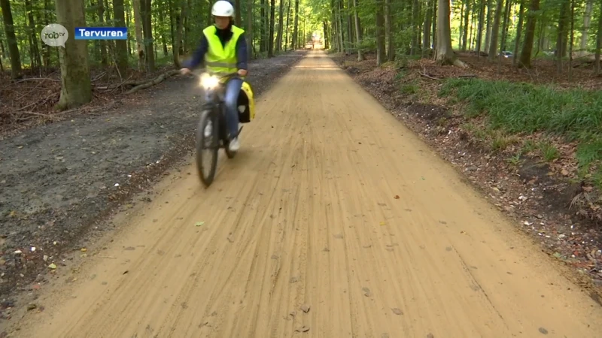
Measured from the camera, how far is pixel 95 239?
3744 mm

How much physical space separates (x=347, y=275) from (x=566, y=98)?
5919mm

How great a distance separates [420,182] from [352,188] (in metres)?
0.97

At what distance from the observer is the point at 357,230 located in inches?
154

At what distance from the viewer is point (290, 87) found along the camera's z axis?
15188 mm

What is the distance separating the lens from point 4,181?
15.6 ft

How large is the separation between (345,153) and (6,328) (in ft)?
16.0

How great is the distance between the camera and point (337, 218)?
4.18 metres

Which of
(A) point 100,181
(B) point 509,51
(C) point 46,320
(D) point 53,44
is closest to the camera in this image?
(C) point 46,320

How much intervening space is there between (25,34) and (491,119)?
62.2 ft

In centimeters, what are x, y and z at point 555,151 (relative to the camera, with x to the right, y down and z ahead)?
(337, -23, 518)

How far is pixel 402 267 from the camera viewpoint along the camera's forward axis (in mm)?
3291

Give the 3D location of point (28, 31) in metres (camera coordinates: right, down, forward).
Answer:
(-10.90, -5.49, 15.64)

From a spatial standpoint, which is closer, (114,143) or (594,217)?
(594,217)

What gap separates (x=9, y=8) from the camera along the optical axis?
47.0 feet

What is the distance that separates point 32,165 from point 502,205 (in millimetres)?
6078

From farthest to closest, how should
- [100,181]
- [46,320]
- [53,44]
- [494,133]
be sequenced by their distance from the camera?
1. [53,44]
2. [494,133]
3. [100,181]
4. [46,320]

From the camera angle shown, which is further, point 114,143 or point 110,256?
point 114,143

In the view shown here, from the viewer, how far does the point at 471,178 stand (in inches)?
215

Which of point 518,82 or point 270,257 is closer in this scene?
point 270,257

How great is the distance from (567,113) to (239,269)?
17.8 feet

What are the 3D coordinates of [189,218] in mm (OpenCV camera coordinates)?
(-1190, 533, 4168)

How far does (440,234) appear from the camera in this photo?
3855 mm
